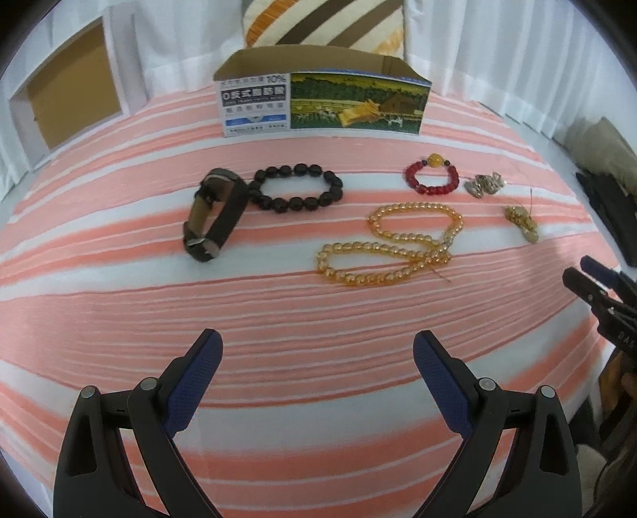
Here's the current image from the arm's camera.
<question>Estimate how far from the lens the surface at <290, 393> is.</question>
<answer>0.116 m.</answer>
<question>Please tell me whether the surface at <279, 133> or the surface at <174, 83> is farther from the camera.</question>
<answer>The surface at <174, 83>.</answer>
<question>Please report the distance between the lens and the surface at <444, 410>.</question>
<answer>0.070 m.</answer>
